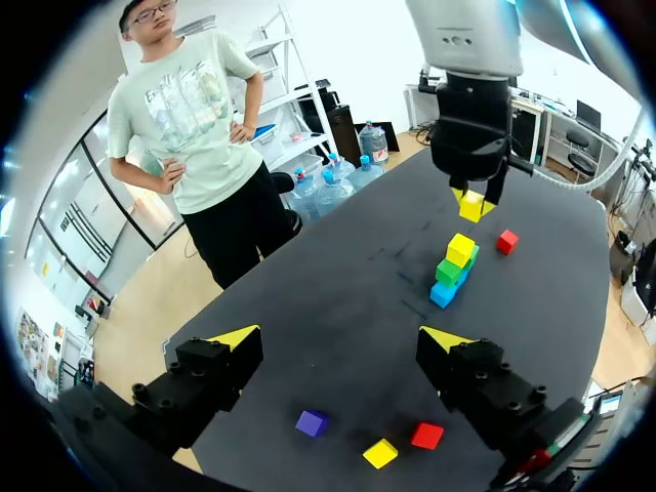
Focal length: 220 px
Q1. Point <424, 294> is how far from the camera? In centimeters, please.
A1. about 32.3 centimeters

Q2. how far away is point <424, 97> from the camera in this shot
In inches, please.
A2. about 88.0 inches

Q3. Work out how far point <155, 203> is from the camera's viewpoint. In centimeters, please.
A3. about 230.0 centimeters

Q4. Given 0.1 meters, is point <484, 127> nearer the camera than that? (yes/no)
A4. no

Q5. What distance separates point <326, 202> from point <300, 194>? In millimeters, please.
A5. about 215 millimeters

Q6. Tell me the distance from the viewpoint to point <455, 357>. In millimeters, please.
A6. about 64 millimeters

